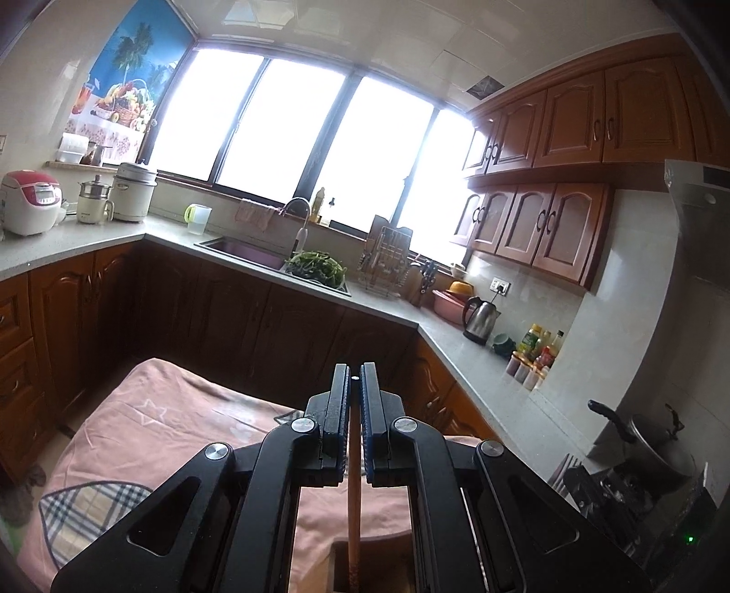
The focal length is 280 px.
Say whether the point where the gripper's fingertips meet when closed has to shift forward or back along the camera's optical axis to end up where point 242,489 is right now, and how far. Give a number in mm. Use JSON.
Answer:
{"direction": "back", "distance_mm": 73}

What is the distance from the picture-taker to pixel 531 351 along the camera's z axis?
3.678 feet

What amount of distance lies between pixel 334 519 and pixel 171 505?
0.374 m

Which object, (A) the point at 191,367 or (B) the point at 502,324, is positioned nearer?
(A) the point at 191,367

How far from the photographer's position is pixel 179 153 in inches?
63.24

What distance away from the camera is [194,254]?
1124 mm

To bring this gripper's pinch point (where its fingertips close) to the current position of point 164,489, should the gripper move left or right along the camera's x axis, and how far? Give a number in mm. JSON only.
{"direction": "left", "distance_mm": 42}

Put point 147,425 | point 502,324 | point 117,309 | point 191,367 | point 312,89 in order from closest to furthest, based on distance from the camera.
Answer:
point 147,425 → point 117,309 → point 191,367 → point 502,324 → point 312,89

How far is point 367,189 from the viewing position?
1.864 meters

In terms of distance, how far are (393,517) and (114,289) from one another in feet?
4.381

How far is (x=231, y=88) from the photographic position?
4.948ft

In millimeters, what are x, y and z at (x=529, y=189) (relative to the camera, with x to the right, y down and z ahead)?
(881, -540, 1112)

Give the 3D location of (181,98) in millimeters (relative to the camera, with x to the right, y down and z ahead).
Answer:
(-1312, -1553, 1461)

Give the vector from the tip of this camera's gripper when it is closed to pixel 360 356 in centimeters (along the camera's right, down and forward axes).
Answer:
(4.3, 24.2, 122.0)

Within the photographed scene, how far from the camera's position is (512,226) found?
3.977 feet

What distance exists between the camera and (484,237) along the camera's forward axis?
1.442 metres

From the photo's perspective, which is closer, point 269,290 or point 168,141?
point 269,290

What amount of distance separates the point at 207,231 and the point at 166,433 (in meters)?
1.548

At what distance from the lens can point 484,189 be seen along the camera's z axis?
1531mm

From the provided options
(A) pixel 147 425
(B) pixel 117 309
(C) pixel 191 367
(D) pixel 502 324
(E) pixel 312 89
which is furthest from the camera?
(E) pixel 312 89

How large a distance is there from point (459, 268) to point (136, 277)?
2.028 metres

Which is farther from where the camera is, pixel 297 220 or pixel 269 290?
pixel 297 220

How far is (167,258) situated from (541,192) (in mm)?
1778

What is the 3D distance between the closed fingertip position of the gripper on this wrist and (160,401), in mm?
425

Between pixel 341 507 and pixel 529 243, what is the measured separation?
1.238m

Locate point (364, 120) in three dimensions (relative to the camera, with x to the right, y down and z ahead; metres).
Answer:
(0.093, -1.284, 1.727)

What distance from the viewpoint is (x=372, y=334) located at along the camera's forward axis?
4.336 ft
